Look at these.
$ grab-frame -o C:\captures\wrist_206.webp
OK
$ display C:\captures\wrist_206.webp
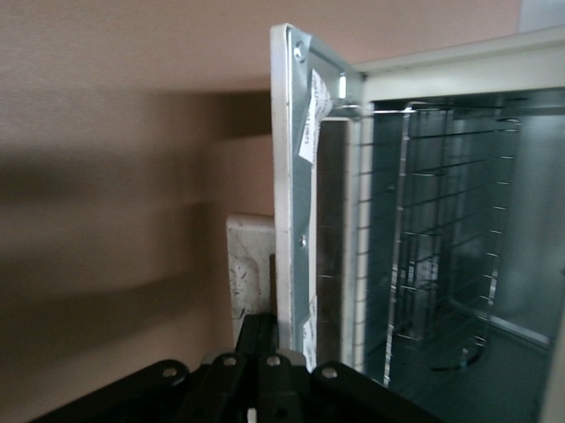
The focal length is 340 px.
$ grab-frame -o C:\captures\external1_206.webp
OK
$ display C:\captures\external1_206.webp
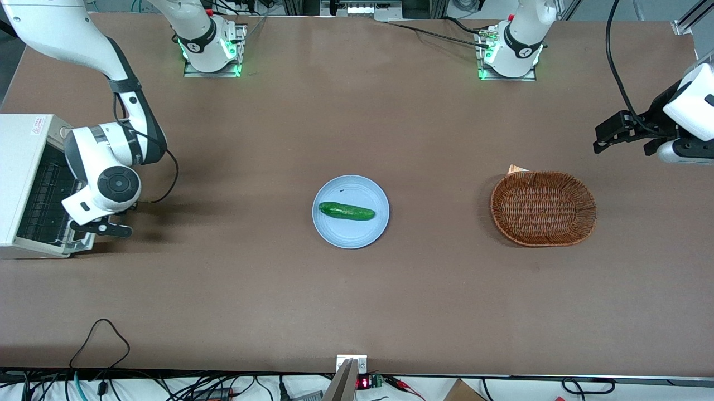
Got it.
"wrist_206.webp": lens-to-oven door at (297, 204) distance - 141 mm.
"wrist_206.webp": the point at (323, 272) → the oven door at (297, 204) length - 193 mm.
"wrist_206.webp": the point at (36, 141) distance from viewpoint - 175 mm.
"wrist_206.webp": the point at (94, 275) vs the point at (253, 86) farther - The point at (253, 86).
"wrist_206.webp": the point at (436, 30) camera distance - 377 mm.
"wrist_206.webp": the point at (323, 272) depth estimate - 322 mm.
